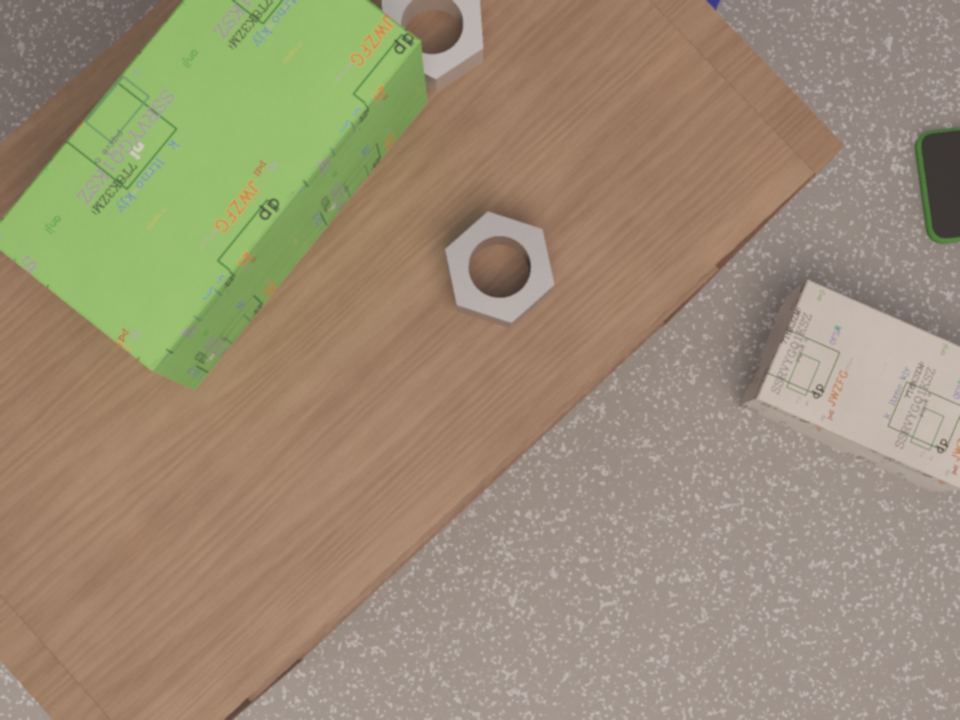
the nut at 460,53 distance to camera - 0.527 m
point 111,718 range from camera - 0.522 m
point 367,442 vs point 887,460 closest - point 367,442
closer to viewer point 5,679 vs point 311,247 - point 311,247
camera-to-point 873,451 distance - 0.910 m
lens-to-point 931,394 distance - 0.906 m
